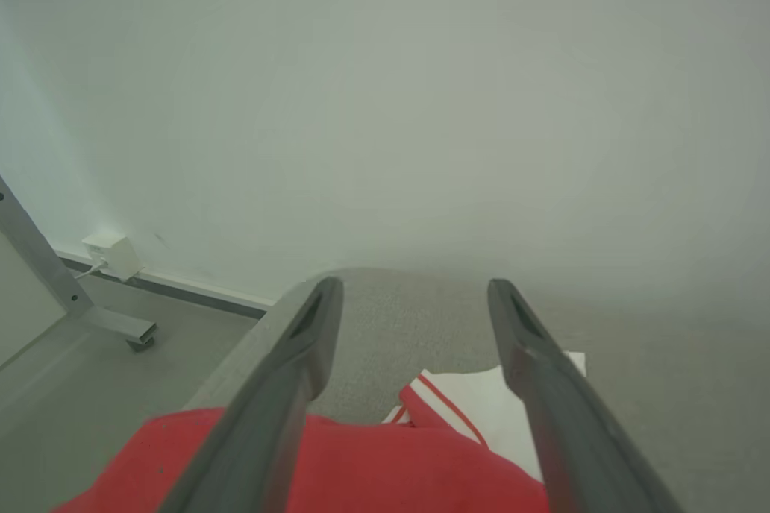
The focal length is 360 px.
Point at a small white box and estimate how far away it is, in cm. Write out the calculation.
Pixel: (107, 246)
Edges: (101, 233), (126, 279)
Size in the image = sqrt((126 - 101)**2 + (279 - 233)**2) = 52 px
Real size ~ 10.3 cm
Distance from the camera = focal length * real size / size in the image = 360 * 10.3 / 52 = 71.3 cm
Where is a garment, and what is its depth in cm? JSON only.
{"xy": [389, 477], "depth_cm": 17.0}
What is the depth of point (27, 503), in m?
0.474
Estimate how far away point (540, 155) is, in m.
0.397
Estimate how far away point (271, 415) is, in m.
0.067
